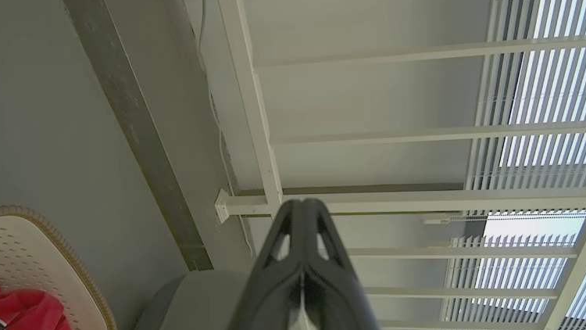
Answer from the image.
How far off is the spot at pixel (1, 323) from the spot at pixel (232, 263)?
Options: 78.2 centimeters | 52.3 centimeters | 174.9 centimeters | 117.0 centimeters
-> 78.2 centimeters
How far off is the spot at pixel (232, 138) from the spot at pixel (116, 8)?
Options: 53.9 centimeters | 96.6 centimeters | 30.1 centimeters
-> 53.9 centimeters
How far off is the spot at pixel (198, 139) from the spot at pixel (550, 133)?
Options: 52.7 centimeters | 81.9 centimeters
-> 81.9 centimeters
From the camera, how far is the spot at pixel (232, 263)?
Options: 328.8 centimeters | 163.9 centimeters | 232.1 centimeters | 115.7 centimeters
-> 115.7 centimeters
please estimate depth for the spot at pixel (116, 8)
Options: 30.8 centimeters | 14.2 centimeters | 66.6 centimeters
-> 66.6 centimeters
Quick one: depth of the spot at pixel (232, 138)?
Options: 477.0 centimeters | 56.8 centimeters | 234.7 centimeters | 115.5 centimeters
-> 115.5 centimeters
